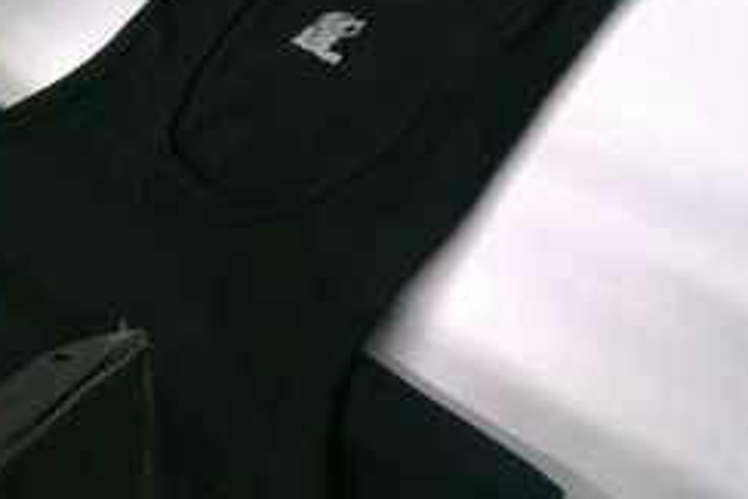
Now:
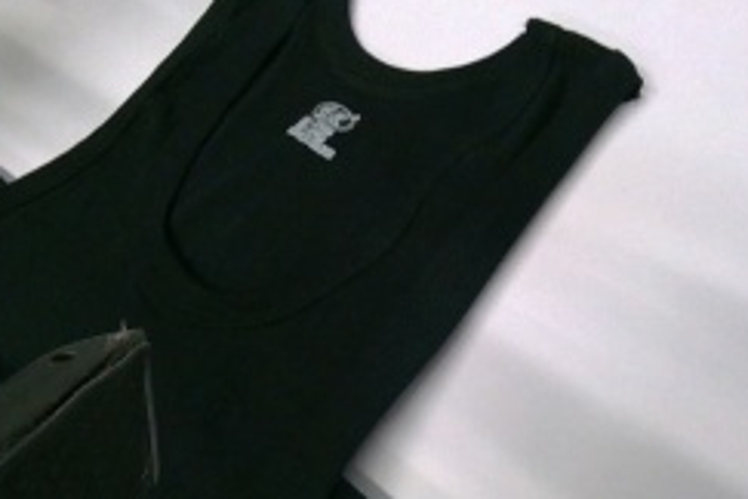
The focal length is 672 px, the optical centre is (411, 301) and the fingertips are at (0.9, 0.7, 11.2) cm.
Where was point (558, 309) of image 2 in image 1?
[576, 183]
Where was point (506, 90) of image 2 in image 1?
out of view
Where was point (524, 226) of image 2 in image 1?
[540, 103]
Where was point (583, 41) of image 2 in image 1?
out of view
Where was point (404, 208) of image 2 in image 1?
[413, 101]
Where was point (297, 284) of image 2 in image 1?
[307, 179]
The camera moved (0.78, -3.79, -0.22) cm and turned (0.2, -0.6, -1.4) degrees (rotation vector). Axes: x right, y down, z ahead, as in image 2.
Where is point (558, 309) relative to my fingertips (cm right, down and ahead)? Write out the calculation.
In image 1: (576, 183)
Lens distortion: small
Corrected for the turn = (576, 183) rotated by (-0.2, 0.6, 1.4) degrees = (586, 189)
Shift in y = 189 − 309 = -120 px
Pixels from centre = 189 − 301 = -112 px
Depth = (focal length × move down − pixels from centre × move ahead) ÷ shift = (672 × (-3.79) − (-112) × (-0.22)) ÷ (-120) = (-2546.88 − 24.64) ÷ (-120) = -2571.52 ÷ (-120) = 21.4 cm
Right of the camera = (x − centre x) × depth ÷ focal length = (558 − 411) × 21.4 ÷ 672 = 4.7 cm
Down from the camera = (y − centre y) × depth ÷ focal length = (309 − 301) × 21.4 ÷ 672 = 0.3 cm
From the fingertips = (right, down, depth) − fingertips = (4.7, 0.3, 21.4) − (0.9, 0.7, 11.2) = (3.8, -0.4, 10.2) cm
Would closing now pinch that exact spot? no
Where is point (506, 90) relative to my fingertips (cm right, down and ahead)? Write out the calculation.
In image 1: out of view, so can't triangulate
Depth by eye ≈ 25.4 cm
Right of the camera = (x − centre x) × depth ÷ focal length = (506 − 411) × 25.4 ÷ 672 = 3.6 cm
Down from the camera = (y − centre y) × depth ÷ focal length = (90 − 301) × 25.4 ÷ 672 = -8.0 cm
From the fingertips = (right, down, depth) − fingertips = (3.6, -8.0, 25.4) − (0.9, 0.7, 11.2) = (2.7, -8.7, 14.2) cm
Would closing now pinch that exact spot? no
